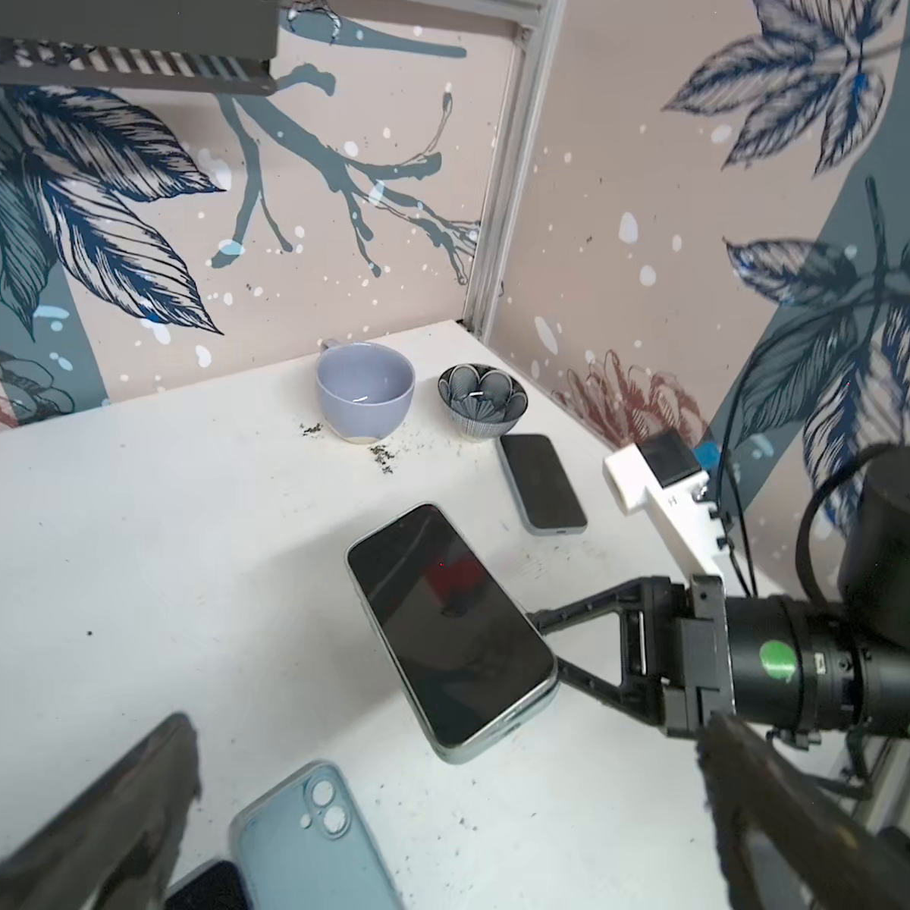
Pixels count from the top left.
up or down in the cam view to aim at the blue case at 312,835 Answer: down
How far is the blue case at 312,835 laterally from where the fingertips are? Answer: left by 0.087m
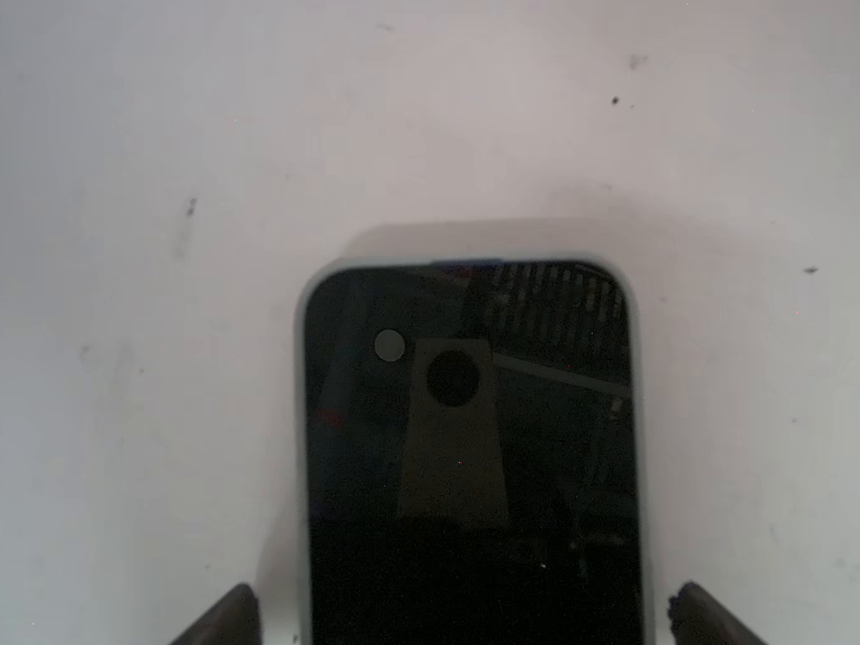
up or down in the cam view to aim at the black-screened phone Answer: up
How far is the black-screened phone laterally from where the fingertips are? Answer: right by 0.002m
